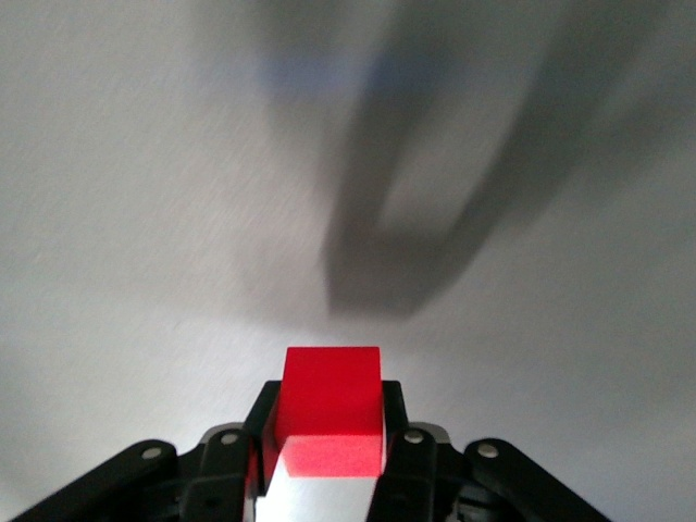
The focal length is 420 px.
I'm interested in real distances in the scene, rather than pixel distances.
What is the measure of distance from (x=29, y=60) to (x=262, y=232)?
87 millimetres

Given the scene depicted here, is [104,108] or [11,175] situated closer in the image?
[104,108]

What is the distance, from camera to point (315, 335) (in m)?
0.21

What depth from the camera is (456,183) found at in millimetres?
141

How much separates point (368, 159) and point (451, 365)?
12.7 centimetres

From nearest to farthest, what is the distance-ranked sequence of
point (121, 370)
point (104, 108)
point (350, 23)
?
point (350, 23) → point (104, 108) → point (121, 370)

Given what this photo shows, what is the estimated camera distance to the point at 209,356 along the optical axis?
0.758 feet

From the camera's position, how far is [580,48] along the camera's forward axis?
11.0cm

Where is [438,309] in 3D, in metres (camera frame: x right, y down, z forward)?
(0.039, 0.021, 0.187)

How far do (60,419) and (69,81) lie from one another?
0.29 metres

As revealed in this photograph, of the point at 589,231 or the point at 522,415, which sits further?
the point at 522,415

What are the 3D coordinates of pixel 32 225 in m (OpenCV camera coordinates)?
(-0.131, -0.015, 0.172)

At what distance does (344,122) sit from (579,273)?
0.11 meters

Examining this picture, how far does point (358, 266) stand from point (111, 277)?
11.4 cm

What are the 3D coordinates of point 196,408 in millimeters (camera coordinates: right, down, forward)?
(-102, 97, 278)

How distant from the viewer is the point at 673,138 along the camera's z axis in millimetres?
124

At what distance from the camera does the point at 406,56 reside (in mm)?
115

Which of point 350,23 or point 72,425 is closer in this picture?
point 350,23

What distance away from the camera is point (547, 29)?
0.353ft

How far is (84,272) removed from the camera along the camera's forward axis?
19.0 centimetres

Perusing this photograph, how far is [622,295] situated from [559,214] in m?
0.06

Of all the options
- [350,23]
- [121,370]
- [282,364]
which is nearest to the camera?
[350,23]

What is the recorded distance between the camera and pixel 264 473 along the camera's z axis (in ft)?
0.43
